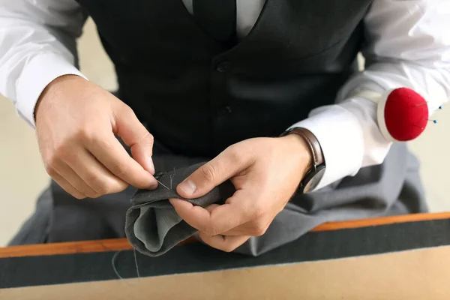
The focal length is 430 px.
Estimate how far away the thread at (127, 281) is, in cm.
58.4
